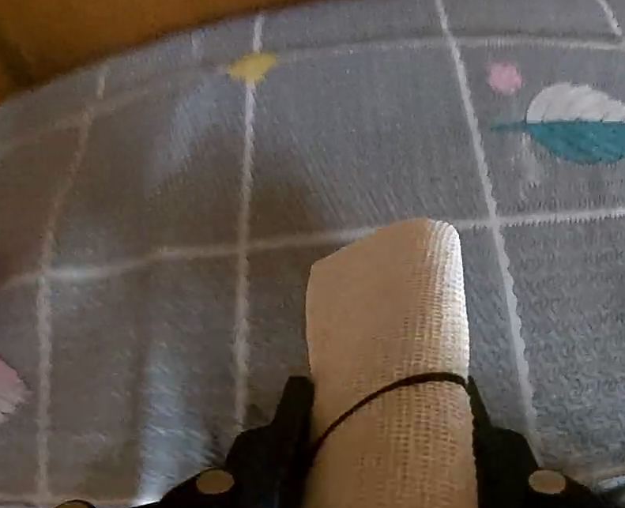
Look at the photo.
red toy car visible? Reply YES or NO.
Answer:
NO
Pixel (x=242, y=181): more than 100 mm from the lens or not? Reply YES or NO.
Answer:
YES
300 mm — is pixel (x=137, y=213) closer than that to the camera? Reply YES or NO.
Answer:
YES
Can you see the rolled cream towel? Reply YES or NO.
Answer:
YES
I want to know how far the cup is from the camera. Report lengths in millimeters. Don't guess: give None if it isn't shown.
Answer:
None
